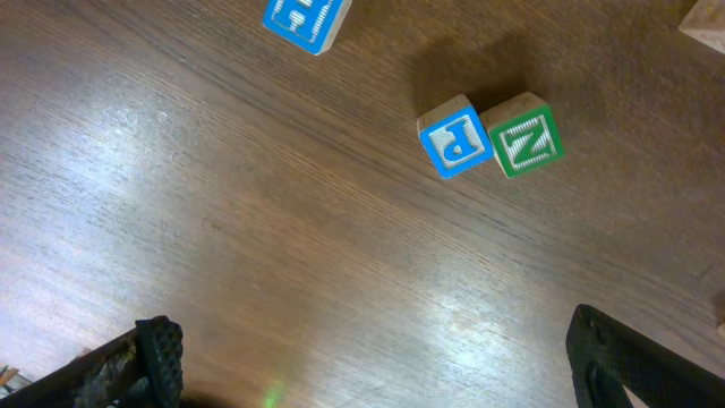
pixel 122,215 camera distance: 27.2 centimetres.
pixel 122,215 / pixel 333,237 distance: 15.9 centimetres.
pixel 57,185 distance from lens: 26.5 centimetres.
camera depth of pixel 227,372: 34.6 centimetres.
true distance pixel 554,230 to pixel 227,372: 30.9 centimetres.
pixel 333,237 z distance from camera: 26.0 centimetres.
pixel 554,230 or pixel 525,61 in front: Pixel 525,61.
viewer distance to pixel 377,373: 32.2 centimetres.
